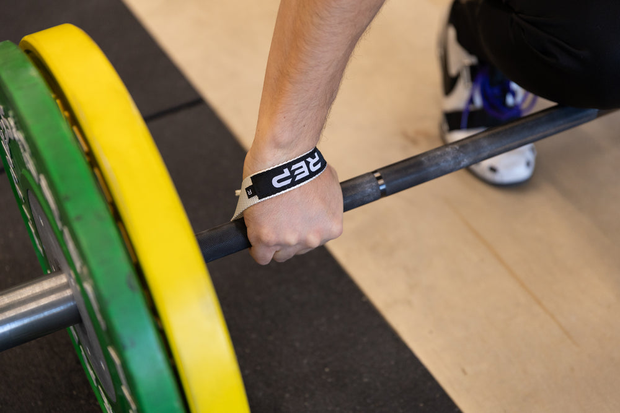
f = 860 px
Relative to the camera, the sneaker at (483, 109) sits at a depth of 125.8 centimetres.
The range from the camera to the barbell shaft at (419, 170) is 92.3 centimetres.
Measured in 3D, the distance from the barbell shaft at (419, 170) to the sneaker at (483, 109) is 37.6 centimetres.
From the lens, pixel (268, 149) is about 81.3 centimetres away.
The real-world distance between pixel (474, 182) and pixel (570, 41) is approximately 33.4 centimetres.
